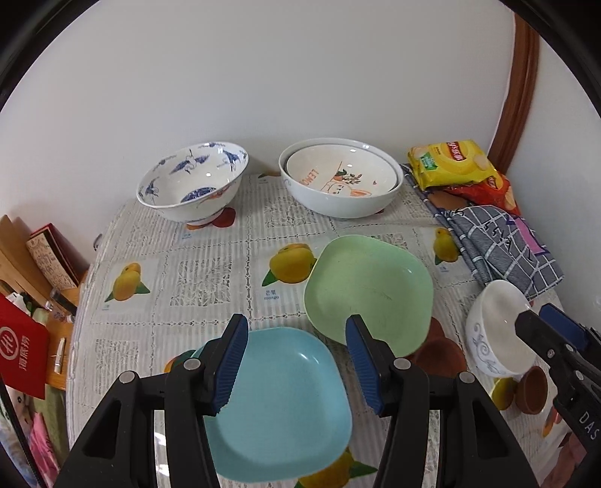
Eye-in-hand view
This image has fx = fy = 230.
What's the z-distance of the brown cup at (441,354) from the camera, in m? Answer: Approximately 0.194m.
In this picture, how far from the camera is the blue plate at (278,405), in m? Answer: 0.186m.
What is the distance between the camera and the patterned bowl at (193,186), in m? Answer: 0.373m or so.
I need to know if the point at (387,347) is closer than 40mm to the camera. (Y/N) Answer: N
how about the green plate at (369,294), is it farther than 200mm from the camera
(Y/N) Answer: Y
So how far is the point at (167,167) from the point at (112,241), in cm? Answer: Just about 17.1cm.
